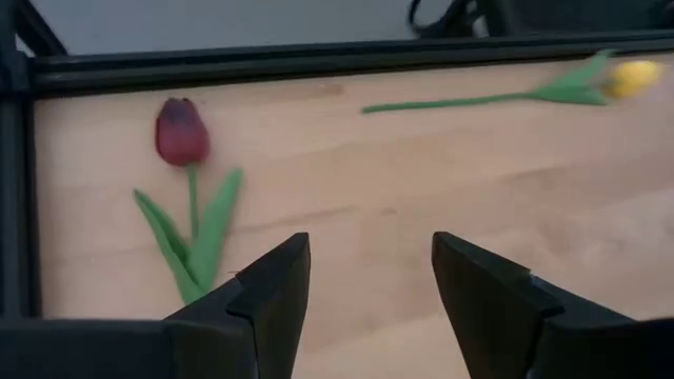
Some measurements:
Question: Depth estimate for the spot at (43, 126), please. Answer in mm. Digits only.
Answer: 231

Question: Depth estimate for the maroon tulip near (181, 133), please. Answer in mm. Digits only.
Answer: 227

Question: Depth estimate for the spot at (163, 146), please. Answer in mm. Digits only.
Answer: 228

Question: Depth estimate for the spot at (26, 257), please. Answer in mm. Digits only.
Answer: 198

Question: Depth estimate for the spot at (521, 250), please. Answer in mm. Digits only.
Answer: 291

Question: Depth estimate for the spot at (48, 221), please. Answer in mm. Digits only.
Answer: 216

